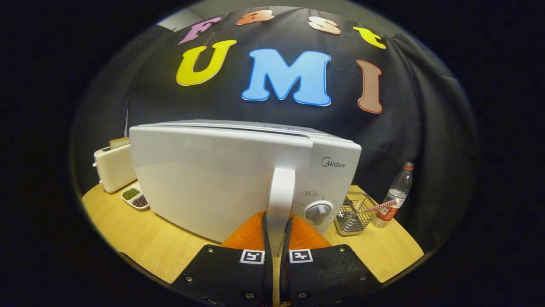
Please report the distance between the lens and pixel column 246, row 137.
approximately 13.3 cm
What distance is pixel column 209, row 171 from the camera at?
approximately 14.6 cm
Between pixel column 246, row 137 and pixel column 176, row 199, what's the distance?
approximately 16.6 cm
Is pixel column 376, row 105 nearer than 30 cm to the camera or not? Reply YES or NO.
NO
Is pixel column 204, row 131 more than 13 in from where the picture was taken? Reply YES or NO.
NO
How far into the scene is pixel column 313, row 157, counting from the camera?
approximately 14.7 cm
